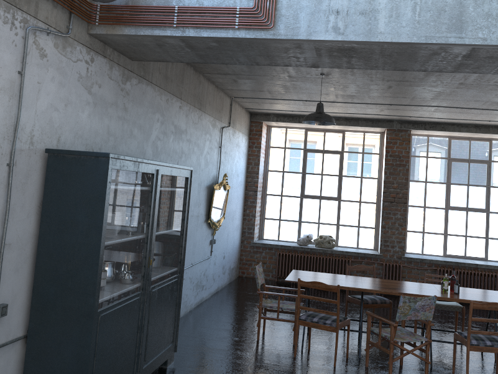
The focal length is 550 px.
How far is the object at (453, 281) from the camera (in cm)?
761.7
